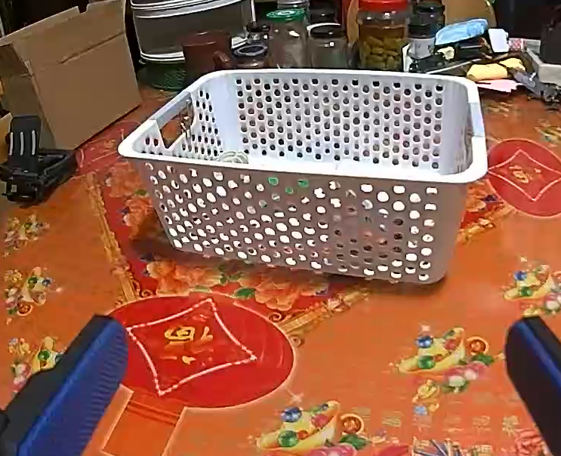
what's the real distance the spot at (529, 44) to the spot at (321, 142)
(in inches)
22.2 in
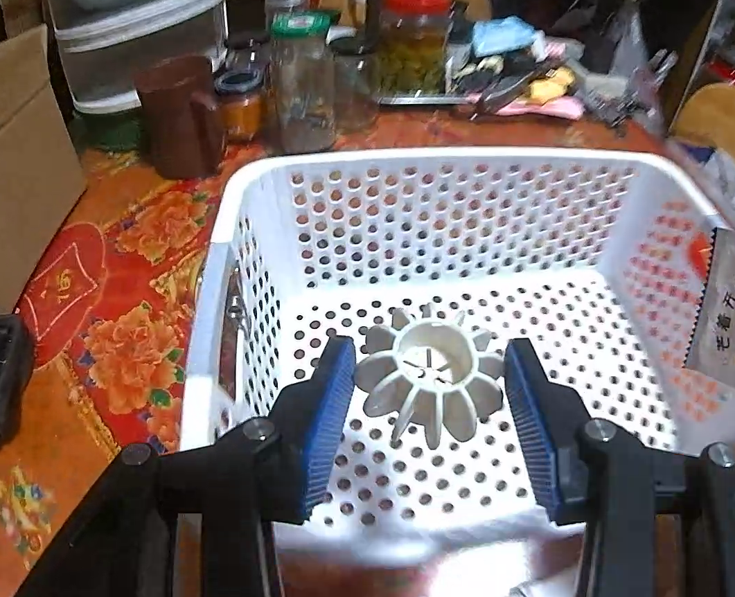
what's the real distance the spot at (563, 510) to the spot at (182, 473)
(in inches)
2.8 in
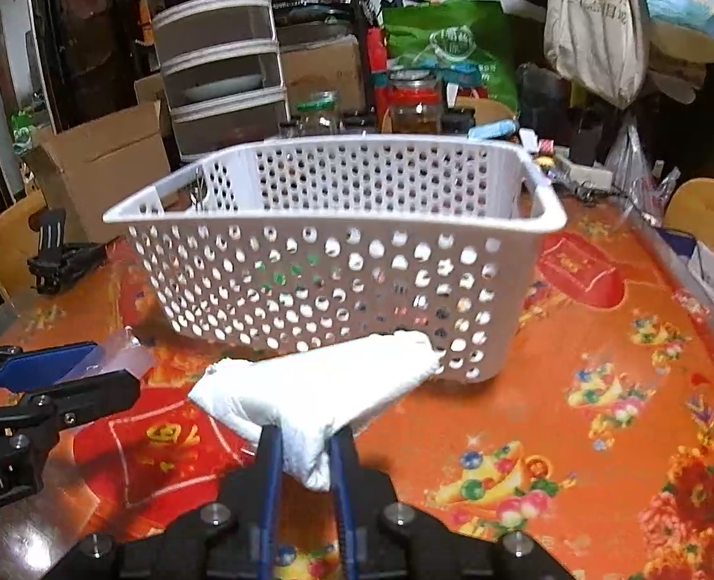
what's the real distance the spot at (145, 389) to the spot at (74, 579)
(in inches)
9.5 in
